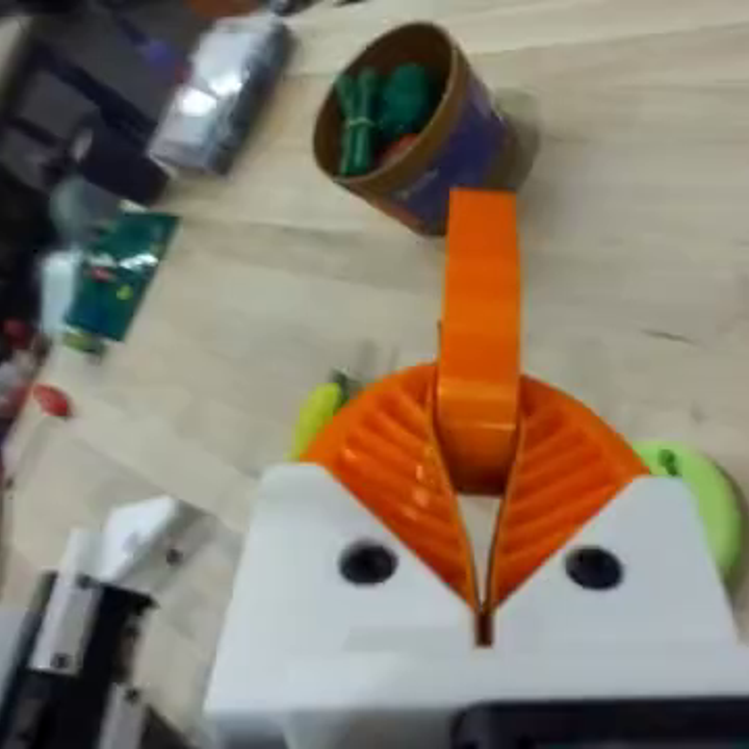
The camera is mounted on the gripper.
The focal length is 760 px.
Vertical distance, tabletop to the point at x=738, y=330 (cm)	0.0
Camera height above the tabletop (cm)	41.0
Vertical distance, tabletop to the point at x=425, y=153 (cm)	9.4
